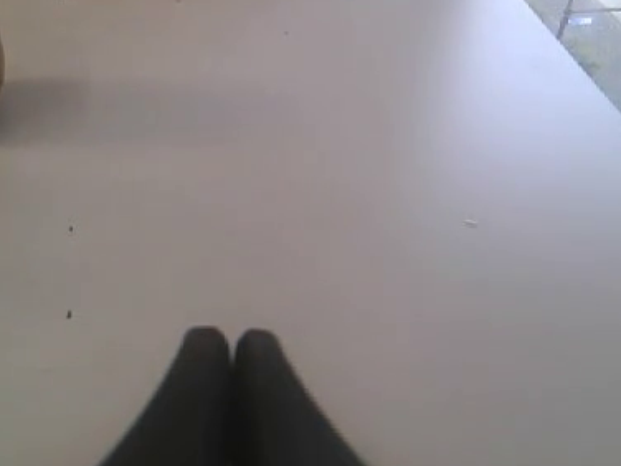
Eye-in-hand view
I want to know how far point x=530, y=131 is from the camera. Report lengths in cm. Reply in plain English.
The estimated depth of point x=530, y=131 from the camera is 49.9 centimeters.
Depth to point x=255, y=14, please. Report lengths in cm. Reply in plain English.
Point x=255, y=14 has a depth from the camera of 60.4 centimeters.
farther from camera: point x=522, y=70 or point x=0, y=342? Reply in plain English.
Comparing how far point x=522, y=70 and point x=0, y=342 are from the camera, the farther is point x=522, y=70.
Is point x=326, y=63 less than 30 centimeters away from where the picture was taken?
no
